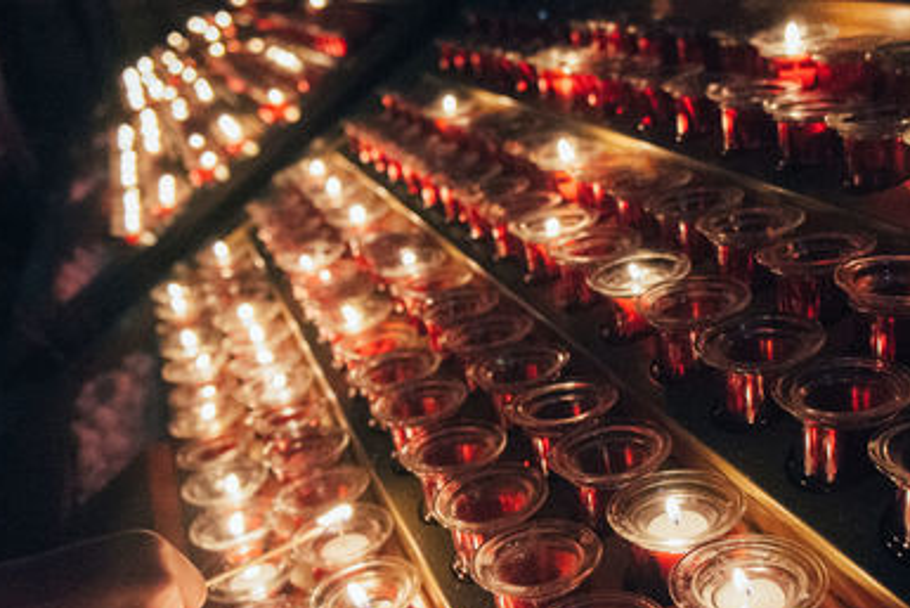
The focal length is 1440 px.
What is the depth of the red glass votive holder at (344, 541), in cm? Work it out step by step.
Opposite edges: (294, 557), (392, 516)
Physical size: about 7.1 cm
Size in pixels = sqrt((392 - 294)^2 + (557 - 516)^2) = 106 px
Distance = focal length * physical size / size in pixels = 1440 * 7.1 / 106 = 96.5 cm
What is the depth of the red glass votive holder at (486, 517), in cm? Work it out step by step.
Opposite edges: (452, 566), (546, 478)
Physical size: about 7.4 cm
Size in pixels = sqrt((546 - 452)^2 + (566 - 478)^2) = 129 px
Distance = focal length * physical size / size in pixels = 1440 * 7.4 / 129 = 82.6 cm
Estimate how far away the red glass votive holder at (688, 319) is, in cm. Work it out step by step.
Opposite edges: (734, 278), (650, 373)
Physical size: about 7.3 cm
Size in pixels = sqrt((734 - 650)^2 + (373 - 278)^2) = 127 px
Distance = focal length * physical size / size in pixels = 1440 * 7.3 / 127 = 82.8 cm
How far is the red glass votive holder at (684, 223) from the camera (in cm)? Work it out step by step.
Opposite edges: (650, 203), (743, 203)
Physical size: about 6.0 cm
Size in pixels = 743 - 650 = 93 px
Distance = focal length * physical size / size in pixels = 1440 * 6.0 / 93 = 92.9 cm
